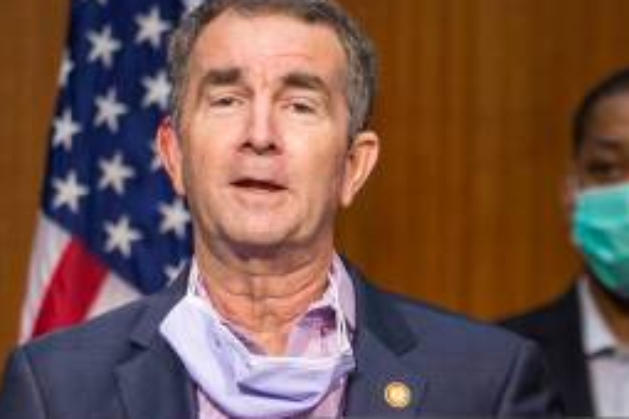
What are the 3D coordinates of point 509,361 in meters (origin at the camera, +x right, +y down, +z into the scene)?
(0.24, 0.19, 5.67)

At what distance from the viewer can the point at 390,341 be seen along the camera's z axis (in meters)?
5.65

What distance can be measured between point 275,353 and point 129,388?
0.21 meters

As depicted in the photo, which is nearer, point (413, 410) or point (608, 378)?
point (413, 410)

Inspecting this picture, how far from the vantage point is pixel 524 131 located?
954 cm

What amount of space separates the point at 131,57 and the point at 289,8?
3017mm

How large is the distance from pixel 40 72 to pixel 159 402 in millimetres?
3880

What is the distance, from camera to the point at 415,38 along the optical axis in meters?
9.51

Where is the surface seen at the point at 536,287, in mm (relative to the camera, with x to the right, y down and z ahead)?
(467, 164, 9576)

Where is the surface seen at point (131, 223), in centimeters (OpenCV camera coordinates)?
(-34, 3, 852)

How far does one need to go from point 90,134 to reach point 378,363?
10.1 feet

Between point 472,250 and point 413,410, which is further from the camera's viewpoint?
point 472,250

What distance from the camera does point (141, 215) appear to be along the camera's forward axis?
8.52 m

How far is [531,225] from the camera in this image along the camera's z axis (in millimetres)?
9547

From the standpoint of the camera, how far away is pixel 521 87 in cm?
951

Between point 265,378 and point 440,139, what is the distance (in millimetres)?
4118

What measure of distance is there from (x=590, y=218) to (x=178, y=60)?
256 centimetres

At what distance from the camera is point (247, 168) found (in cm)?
549

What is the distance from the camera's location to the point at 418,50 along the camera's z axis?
9.52 meters

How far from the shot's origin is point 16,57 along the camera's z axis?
30.6 feet

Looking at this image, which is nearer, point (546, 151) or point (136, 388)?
point (136, 388)
